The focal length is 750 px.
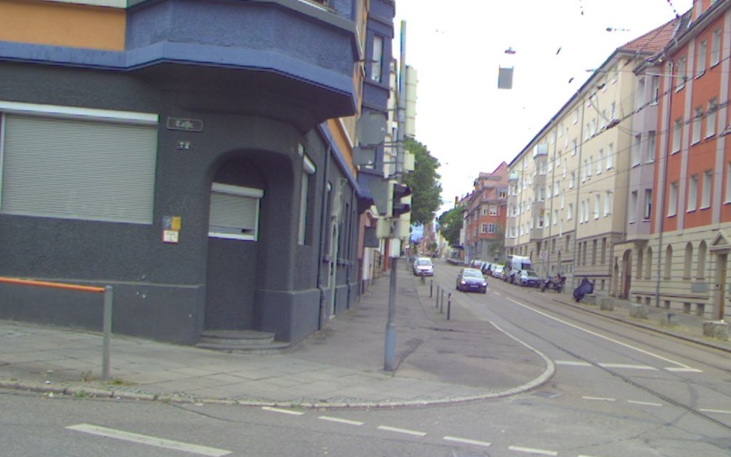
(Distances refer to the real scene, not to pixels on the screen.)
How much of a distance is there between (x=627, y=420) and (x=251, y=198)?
762 centimetres

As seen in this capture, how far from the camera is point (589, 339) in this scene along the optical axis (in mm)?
21718

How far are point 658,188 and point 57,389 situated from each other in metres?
39.6

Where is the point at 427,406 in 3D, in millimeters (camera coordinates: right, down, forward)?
(809, 2216, 9450)

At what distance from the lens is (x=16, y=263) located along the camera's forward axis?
1254cm

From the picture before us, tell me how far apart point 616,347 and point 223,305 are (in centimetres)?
1146

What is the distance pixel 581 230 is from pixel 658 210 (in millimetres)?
19132

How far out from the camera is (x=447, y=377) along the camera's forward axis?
40.0 feet

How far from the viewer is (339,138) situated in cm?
2060

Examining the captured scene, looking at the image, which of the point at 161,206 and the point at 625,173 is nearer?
the point at 161,206

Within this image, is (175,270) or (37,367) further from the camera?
(175,270)

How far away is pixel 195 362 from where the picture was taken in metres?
10.9

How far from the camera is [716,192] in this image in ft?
109

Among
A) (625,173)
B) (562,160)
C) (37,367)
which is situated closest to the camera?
(37,367)

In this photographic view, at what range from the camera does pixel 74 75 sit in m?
12.7

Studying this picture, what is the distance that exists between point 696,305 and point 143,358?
30816 mm

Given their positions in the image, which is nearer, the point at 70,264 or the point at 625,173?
the point at 70,264

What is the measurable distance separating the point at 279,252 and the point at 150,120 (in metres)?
2.95

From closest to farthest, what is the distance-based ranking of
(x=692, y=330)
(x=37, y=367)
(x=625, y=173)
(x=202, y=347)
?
1. (x=37, y=367)
2. (x=202, y=347)
3. (x=692, y=330)
4. (x=625, y=173)

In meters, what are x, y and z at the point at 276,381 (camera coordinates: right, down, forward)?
(-1.19, 2.01, 10.26)

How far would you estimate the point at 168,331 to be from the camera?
12.3 m

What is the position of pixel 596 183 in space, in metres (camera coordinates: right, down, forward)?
(17.83, -3.40, 56.21)

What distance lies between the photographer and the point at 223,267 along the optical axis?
13.3 meters
